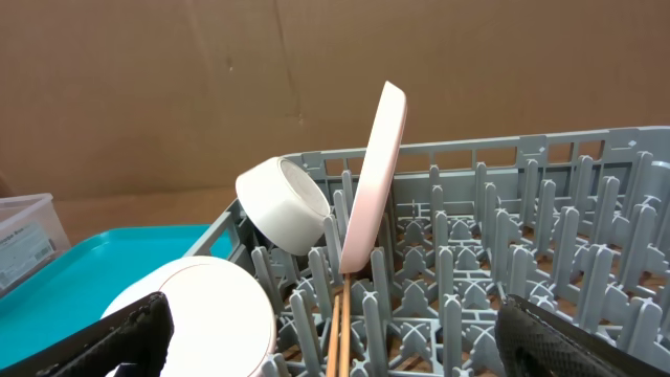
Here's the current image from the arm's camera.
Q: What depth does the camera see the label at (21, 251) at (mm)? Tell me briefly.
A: The z-distance from the camera to the label at (21, 251) is 452 millimeters.
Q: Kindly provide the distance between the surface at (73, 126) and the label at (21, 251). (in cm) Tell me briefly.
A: The 3D distance between the surface at (73, 126) and the label at (21, 251) comes to 33.9 centimeters.
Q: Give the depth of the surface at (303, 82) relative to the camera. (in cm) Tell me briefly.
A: The camera sees the surface at (303, 82) at a depth of 56.6 centimeters.
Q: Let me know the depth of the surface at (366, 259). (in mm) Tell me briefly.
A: The depth of the surface at (366, 259) is 258 millimeters.
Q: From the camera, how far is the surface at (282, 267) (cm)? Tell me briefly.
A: The distance from the camera to the surface at (282, 267) is 39.0 centimeters.
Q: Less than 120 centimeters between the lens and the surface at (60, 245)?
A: Yes
